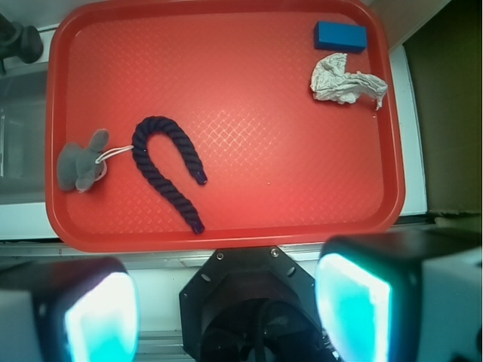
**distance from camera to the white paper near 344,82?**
27.6cm.

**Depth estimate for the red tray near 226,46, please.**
Around 30.2cm.

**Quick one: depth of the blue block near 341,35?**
Its depth is about 29.4cm.

